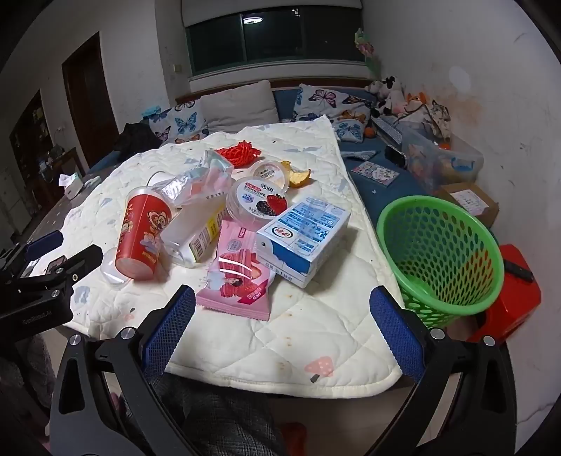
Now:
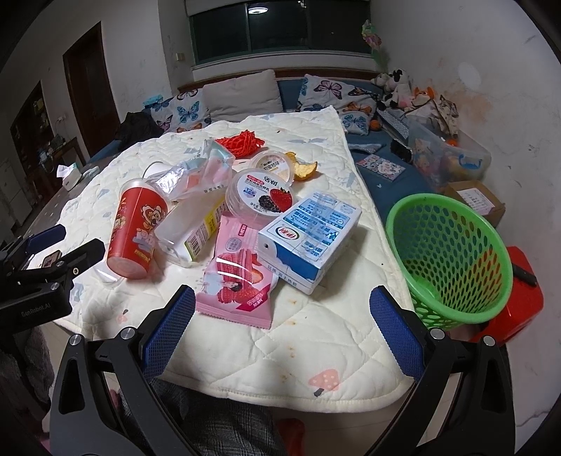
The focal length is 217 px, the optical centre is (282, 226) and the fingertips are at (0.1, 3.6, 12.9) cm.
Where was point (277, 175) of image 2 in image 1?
[273, 182]
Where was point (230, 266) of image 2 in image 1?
[231, 264]
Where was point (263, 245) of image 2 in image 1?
[261, 243]
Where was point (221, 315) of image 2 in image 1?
[223, 309]
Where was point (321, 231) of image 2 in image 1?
[313, 230]
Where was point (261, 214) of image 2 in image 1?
[259, 217]
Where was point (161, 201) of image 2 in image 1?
[165, 208]
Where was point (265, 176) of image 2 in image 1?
[262, 184]
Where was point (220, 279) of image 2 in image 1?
[222, 276]
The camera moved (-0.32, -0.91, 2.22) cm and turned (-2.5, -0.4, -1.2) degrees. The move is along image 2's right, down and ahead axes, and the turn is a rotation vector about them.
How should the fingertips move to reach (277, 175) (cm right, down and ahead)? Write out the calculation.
Match in image 1: (273, 182)
Lens distortion: small
Corrected for the turn = (273, 182) rotated by (2.5, 0.4, 1.2) degrees = (275, 172)
Disparity in y = 172 - 175 = -3 px, too small to triangulate
Depth by eye ≈ 31.9 cm
Right of the camera ≈ -0.8 cm
Down from the camera ≈ -7.7 cm
From the fingertips = (right, down, depth) - fingertips = (-0.8, -7.7, 31.9) - (0.1, 3.6, 12.9) = (-0.9, -11.3, 19.0) cm
Would the fingertips close on that exact spot? no
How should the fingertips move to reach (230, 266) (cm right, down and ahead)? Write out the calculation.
Match in image 1: (231, 264)
Lens distortion: small
Corrected for the turn = (231, 264) rotated by (2.5, 0.4, 1.2) degrees = (232, 253)
Disparity in y = 253 - 266 = -13 px
Pixels from centre = 253 - 226 = 27 px
Depth = (focal length · move down - pixels from centre · move ahead) / disparity = (217 · (-0.91) - 27 · 2.22) / (-13) = (-197.47 - 59.94) / (-13) = -257.41 / (-13) = 19.8 cm
Right of the camera ≈ -4.9 cm
Down from the camera ≈ 3.8 cm
From the fingertips = (right, down, depth) - fingertips = (-4.9, 3.8, 19.8) - (0.1, 3.6, 12.9) = (-5.0, 0.2, 6.9) cm
Would the fingertips close on that exact spot? no
